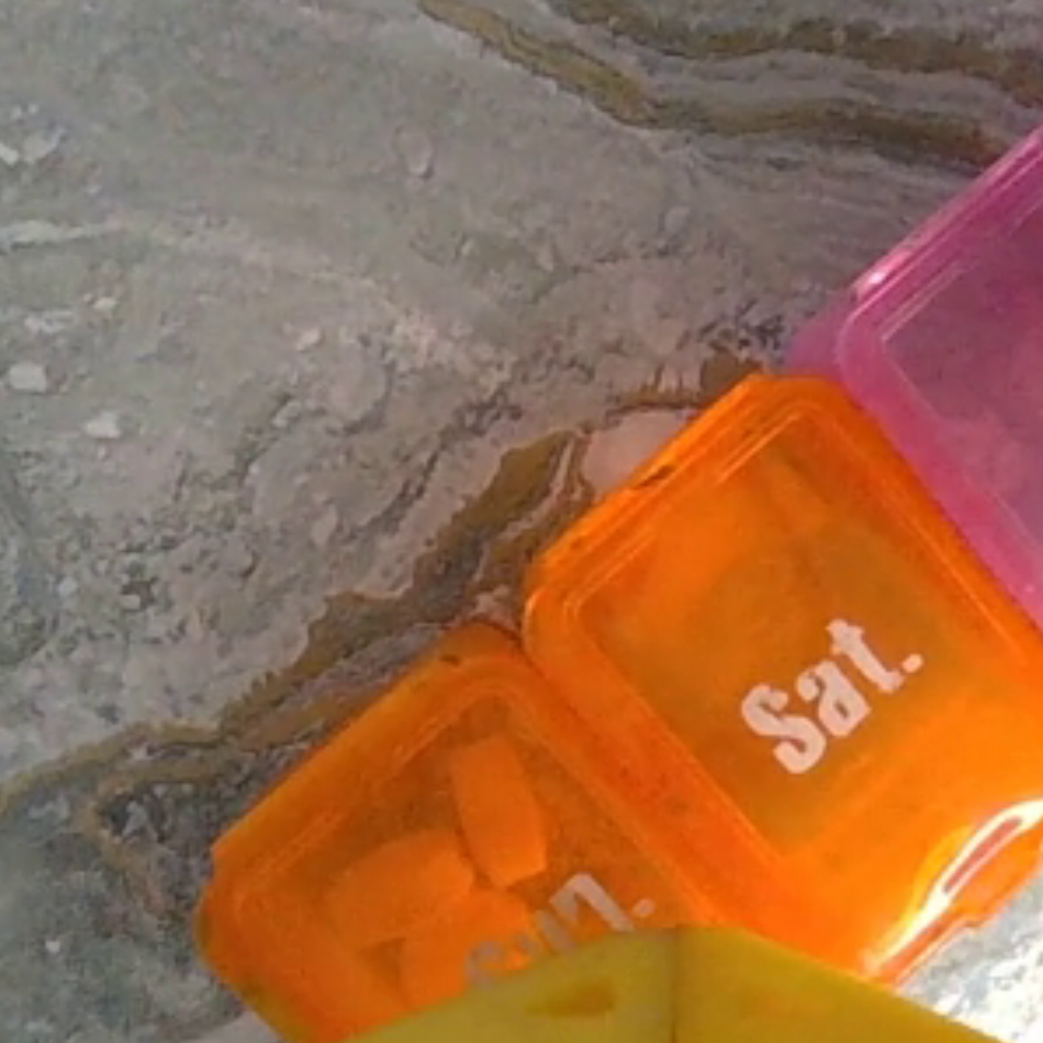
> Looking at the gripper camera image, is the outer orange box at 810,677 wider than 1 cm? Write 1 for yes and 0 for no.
1
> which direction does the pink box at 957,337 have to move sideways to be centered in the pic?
left
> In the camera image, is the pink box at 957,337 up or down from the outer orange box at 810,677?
up
